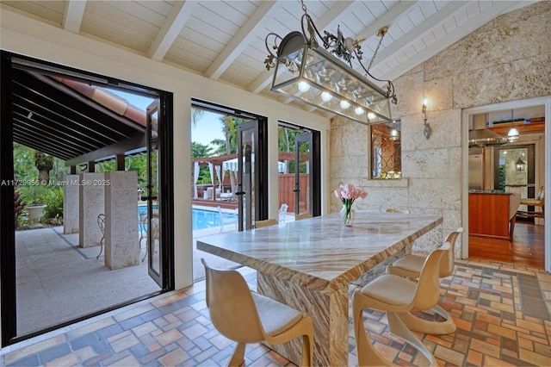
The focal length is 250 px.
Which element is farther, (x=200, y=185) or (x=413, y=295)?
(x=200, y=185)

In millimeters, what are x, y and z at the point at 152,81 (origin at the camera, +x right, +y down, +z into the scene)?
(-1264, -1051, 2615)

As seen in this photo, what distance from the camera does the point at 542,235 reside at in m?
5.28

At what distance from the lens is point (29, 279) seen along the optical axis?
317 cm

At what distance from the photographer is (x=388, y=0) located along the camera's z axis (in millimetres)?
2770

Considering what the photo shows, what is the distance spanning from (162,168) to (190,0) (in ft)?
5.22

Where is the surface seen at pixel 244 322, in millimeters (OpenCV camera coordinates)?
(-138, 628, 1146)

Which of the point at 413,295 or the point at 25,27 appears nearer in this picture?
the point at 413,295

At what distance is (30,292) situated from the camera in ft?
9.25

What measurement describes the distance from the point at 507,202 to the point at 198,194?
11.4m

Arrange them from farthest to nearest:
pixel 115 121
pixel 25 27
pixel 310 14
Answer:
1. pixel 115 121
2. pixel 310 14
3. pixel 25 27

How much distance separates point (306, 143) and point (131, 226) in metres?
3.45

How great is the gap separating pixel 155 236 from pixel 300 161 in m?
3.13

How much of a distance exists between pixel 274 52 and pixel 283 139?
949cm

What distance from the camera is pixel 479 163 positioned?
22.6 ft

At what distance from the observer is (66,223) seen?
18.5ft

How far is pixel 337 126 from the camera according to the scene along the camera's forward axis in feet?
16.9

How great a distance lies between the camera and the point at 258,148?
3881 mm

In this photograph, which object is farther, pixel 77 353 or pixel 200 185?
pixel 200 185

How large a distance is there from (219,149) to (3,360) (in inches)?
536

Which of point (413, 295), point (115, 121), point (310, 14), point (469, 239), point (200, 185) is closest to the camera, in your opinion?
point (413, 295)

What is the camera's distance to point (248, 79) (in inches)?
139

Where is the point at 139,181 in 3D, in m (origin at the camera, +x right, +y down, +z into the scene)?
(-2.17, -0.03, 4.06)
